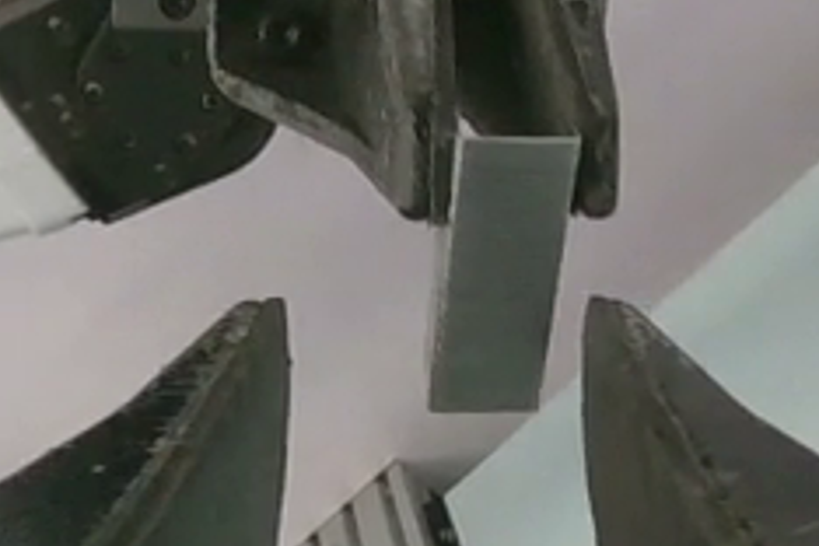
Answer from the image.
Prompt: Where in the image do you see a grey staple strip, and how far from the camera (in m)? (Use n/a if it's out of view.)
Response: column 498, row 288, 0.15 m

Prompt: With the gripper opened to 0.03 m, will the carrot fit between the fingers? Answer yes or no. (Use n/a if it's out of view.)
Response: n/a

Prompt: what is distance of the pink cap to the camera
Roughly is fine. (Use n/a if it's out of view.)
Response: n/a

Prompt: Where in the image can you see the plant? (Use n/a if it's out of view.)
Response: n/a

